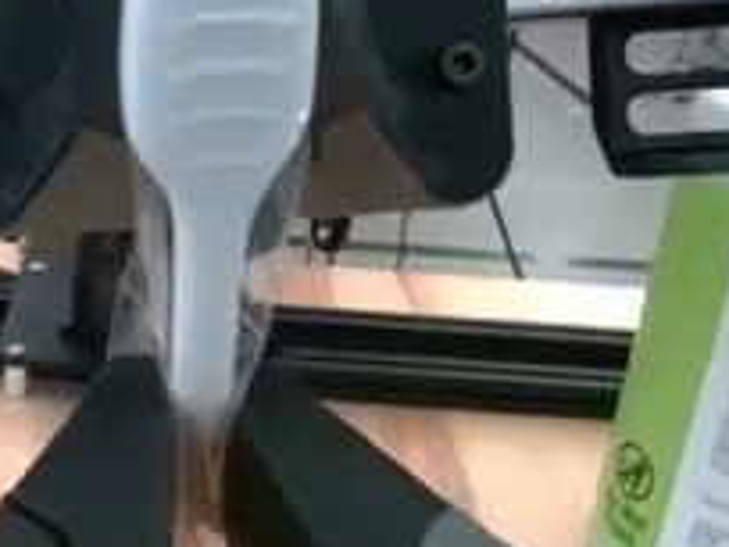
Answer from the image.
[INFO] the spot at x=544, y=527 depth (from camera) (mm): 563
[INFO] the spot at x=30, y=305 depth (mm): 618
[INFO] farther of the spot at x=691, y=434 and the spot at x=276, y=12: spot at x=691, y=434
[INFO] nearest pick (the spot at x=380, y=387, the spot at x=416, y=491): spot at x=416, y=491
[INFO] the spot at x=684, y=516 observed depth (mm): 494
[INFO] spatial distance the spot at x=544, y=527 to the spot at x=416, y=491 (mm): 499
